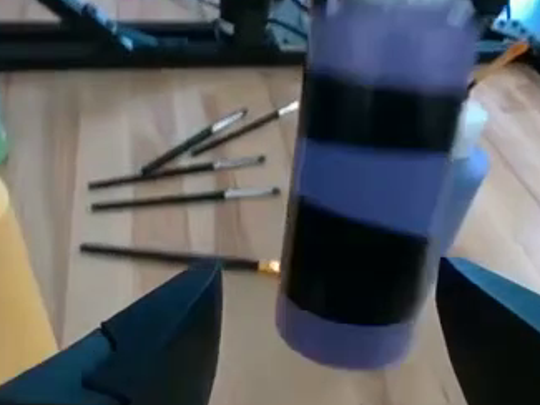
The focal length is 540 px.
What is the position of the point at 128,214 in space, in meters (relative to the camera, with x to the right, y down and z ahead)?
(-0.109, 0.009, 0.424)

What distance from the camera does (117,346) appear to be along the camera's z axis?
7.0cm

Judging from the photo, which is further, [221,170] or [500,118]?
[500,118]

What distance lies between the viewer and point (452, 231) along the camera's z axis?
0.31 meters

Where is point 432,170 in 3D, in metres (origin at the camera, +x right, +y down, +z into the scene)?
(0.030, -0.006, 0.098)

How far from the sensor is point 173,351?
74 mm

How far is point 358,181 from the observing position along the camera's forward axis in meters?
0.10

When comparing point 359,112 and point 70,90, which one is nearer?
point 359,112

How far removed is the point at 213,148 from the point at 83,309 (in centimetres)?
19.1

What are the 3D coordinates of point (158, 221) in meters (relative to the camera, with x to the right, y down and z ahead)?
(-0.085, 0.014, 0.421)

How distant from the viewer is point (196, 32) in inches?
24.53

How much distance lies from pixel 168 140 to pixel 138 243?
126mm

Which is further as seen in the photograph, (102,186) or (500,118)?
(500,118)

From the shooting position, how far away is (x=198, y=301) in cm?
8.6

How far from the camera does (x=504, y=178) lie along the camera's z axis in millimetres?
499

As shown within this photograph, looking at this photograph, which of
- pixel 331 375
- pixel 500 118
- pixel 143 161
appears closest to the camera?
pixel 331 375

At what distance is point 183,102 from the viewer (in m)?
0.54

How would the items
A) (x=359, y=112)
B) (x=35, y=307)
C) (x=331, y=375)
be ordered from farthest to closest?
(x=331, y=375) > (x=35, y=307) > (x=359, y=112)

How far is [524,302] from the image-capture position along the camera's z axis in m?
0.08

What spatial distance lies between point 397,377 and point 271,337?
8.4 cm

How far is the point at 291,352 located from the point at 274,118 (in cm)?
25.7

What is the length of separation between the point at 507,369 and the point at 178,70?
0.55 meters
